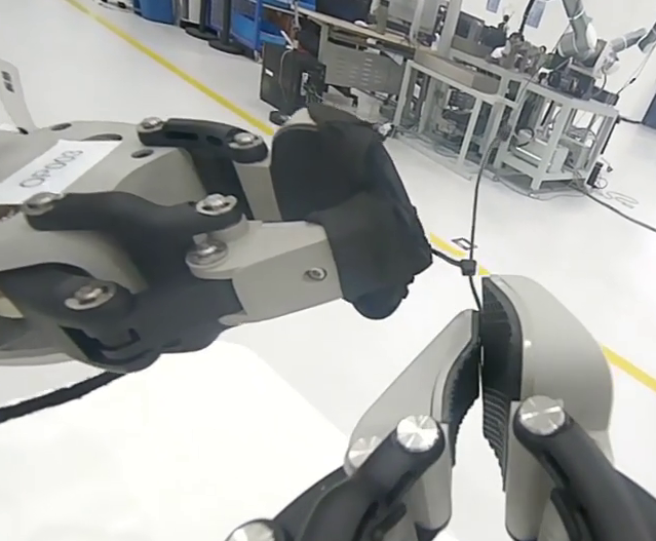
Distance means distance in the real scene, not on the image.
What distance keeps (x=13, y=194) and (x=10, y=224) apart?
0.042 feet

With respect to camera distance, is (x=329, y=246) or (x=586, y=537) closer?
(x=586, y=537)

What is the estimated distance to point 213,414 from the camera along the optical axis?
1.682ft

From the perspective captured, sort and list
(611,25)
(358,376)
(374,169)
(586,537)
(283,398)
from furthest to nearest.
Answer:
(611,25)
(358,376)
(283,398)
(374,169)
(586,537)

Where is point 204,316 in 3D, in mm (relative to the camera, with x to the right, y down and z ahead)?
(-28, 12, 130)

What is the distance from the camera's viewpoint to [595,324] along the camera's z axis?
2.050 meters

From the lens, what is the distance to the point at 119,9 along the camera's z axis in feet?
18.042

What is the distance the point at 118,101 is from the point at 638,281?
136.39 inches

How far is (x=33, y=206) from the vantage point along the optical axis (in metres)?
0.127

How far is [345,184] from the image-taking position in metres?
0.127

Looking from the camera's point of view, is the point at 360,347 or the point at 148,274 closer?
the point at 148,274

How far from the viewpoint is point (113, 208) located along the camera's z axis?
0.125 meters

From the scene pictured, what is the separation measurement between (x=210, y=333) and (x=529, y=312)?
0.281 feet

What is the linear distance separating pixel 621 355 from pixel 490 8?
4.184 m

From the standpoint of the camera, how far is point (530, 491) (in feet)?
0.253

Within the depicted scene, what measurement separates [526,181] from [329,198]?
4.168m

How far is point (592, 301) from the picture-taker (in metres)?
2.252

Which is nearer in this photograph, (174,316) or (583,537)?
(583,537)

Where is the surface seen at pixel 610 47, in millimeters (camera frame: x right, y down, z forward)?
(2328, -1896, 3447)

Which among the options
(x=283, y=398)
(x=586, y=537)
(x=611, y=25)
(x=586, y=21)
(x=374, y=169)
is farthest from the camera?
(x=611, y=25)

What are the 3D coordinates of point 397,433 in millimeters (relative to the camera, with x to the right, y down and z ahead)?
(13, 30, 82)

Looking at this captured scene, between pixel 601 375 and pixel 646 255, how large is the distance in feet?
12.164

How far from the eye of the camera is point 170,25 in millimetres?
5546
